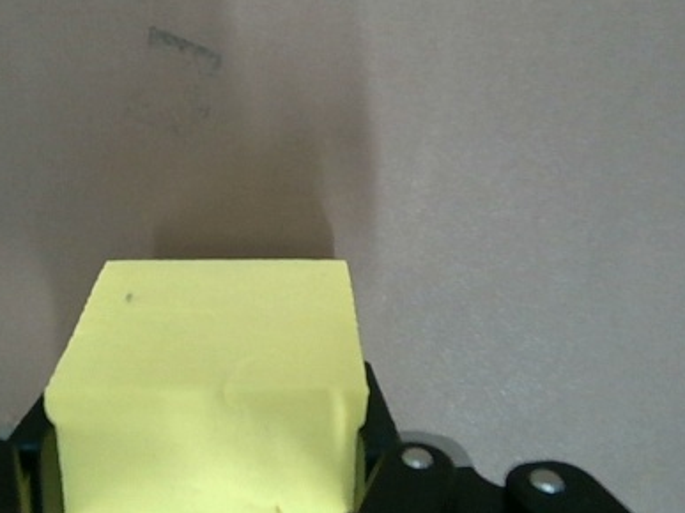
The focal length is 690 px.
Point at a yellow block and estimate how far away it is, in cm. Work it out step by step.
Pixel: (206, 391)
Edges: (50, 418), (361, 418)
Span in pixels = 361 − 50 = 311 px
Physical span ≈ 5.7 cm
Distance from the camera = focal length × physical span / span in pixels = 690 × 5.7 / 311 = 12.6 cm
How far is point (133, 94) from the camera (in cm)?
17.9
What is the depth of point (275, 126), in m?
0.179
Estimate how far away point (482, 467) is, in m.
0.196
